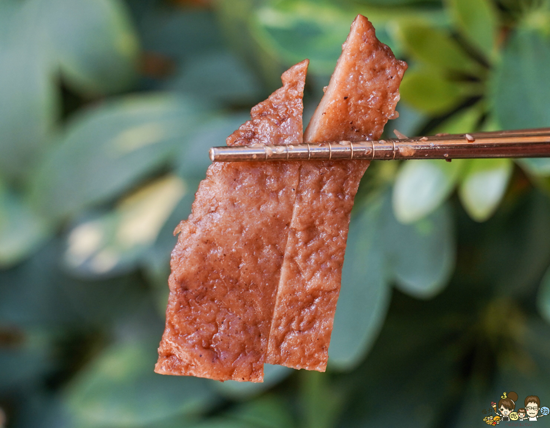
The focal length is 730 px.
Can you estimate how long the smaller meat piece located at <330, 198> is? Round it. about 0.09 meters
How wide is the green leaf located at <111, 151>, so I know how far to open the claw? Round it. about 0.04 meters
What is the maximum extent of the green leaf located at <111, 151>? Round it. about 0.08 meters
